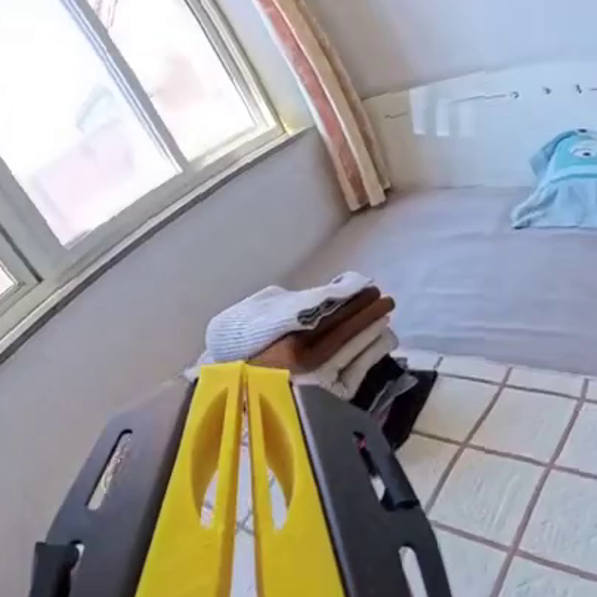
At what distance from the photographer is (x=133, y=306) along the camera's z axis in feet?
5.102

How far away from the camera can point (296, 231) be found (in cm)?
222.8

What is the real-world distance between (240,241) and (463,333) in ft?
3.701

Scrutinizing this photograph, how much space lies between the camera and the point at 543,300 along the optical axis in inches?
48.08

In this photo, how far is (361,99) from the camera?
2457 mm

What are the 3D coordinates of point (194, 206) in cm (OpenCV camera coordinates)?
(-45.0, -42.2, 179.6)

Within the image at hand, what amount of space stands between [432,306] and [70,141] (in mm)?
1633

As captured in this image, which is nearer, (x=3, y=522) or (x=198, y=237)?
(x=3, y=522)

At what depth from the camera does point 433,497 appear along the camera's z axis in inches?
29.11

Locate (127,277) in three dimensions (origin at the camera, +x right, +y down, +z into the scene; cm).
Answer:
(-66.8, -10.8, 155.0)

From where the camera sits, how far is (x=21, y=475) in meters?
1.142

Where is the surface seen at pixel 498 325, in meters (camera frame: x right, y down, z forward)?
(0.618, 0.056, 1.200)

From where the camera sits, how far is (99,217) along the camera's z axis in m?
1.701

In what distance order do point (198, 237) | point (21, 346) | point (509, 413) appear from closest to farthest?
point (509, 413) → point (21, 346) → point (198, 237)

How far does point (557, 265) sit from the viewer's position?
1.352 metres

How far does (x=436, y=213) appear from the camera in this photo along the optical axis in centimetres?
209.4

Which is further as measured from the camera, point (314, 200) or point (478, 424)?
point (314, 200)

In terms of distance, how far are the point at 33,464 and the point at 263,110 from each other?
227.2cm

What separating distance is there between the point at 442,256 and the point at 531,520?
1248 millimetres

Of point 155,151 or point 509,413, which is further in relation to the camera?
point 155,151

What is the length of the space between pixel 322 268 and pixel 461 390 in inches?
45.28

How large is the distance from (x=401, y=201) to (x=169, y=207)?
1330 millimetres

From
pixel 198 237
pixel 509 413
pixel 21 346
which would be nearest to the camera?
pixel 509 413
